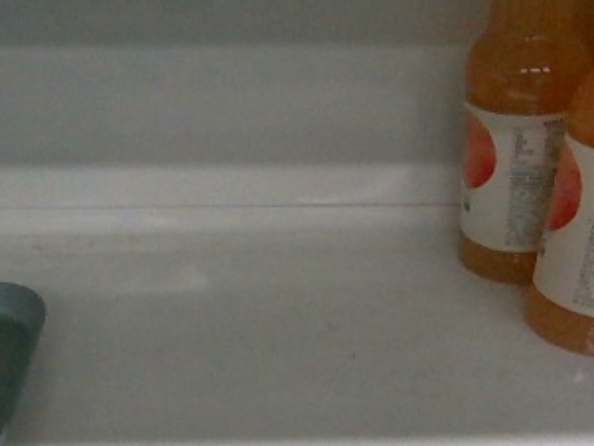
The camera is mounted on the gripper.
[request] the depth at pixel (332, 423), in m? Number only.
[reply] 0.357
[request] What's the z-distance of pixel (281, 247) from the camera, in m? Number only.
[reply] 0.510
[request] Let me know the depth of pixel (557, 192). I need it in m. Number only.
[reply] 0.408
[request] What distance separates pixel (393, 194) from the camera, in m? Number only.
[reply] 0.533
